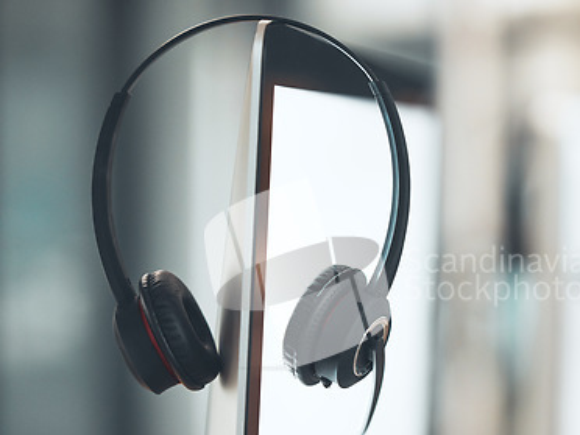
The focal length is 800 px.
From the viewpoint of this photo, the black headset is 39 centimeters away.
From the viewpoint of this photo, the headset headband is 41 centimeters away.
From the viewpoint of this photo, the padded ear cup @ column 329, row 326 is 38 centimeters away.
From the viewpoint of this photo, the foam ear cushion @ column 180, row 328 is 38 centimeters away.
The span of the black headset from edge to edge is 14 centimeters.
